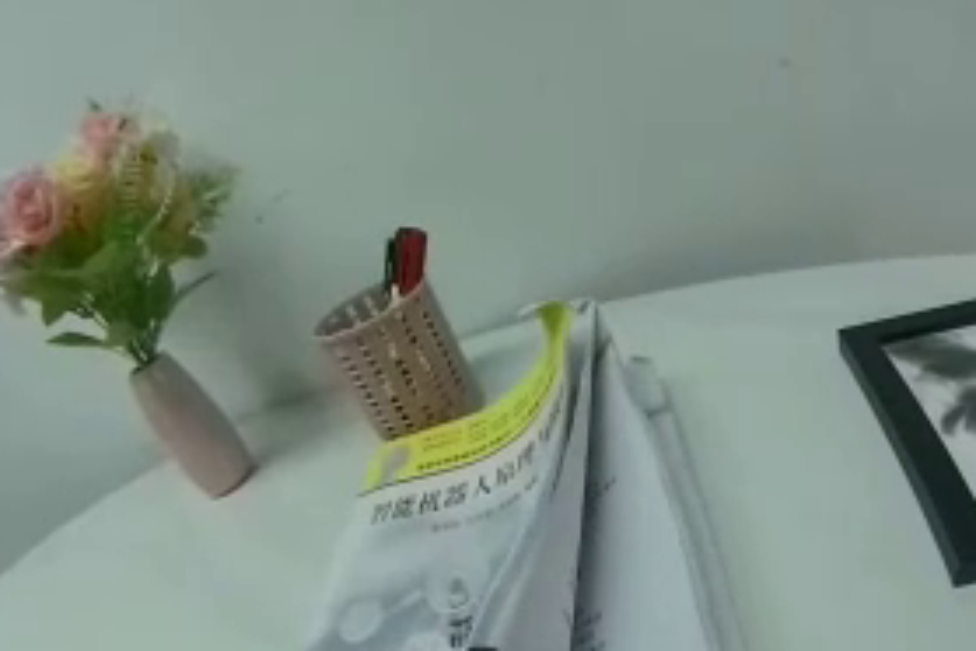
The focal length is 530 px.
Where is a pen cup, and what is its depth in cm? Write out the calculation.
Pixel: (393, 358)
Edge pixels: (350, 384), (450, 334)
Apparent span = sqrt((450 - 350)^2 + (384 - 334)^2) = 112 px
Actual span ≈ 7.5 cm
Distance from the camera = focal length * actual span / apparent span = 530 * 7.5 / 112 = 35.5 cm
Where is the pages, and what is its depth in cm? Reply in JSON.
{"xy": [648, 537], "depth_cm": 20.1}
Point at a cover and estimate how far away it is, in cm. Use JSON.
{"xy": [460, 491], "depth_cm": 27.9}
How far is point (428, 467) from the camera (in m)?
0.31
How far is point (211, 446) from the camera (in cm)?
42.1
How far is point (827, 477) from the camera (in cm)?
20.2
